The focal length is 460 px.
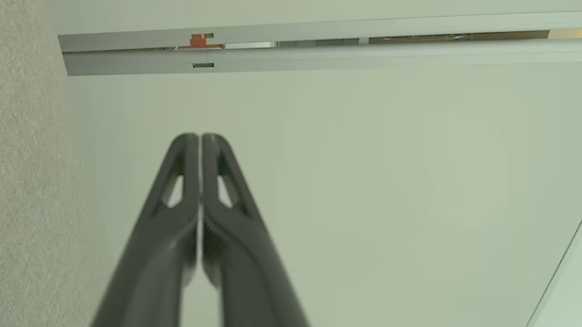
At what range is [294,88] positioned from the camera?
0.758 m

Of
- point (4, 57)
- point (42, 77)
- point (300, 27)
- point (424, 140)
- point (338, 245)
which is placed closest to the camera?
point (4, 57)

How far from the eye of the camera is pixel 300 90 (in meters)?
0.763

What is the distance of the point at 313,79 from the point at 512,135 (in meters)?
0.345

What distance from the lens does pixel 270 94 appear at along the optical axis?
76.3cm

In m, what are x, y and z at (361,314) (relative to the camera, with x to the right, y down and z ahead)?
(0.149, 0.330, 1.102)

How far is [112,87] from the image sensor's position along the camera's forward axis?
728 millimetres

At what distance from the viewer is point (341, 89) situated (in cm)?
76.8

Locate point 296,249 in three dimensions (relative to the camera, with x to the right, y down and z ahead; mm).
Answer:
(8, 171, 971)

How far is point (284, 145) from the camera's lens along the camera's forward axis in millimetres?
824

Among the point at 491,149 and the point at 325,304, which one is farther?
the point at 325,304

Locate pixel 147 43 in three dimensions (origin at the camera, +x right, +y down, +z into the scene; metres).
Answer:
(-0.223, -0.190, 0.690)

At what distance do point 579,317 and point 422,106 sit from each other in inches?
26.77

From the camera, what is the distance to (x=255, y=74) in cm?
73.8

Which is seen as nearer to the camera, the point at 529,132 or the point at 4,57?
the point at 4,57

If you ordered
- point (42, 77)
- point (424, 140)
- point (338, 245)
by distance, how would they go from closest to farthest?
point (42, 77), point (424, 140), point (338, 245)

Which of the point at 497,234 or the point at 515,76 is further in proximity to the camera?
the point at 497,234

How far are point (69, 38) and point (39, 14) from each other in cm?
39.6

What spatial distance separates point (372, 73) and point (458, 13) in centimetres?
14.4

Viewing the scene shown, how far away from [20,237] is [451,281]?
93.4 centimetres

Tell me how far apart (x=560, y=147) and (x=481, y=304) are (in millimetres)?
406

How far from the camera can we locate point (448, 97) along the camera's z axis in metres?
0.794

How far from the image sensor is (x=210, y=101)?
2.496 ft
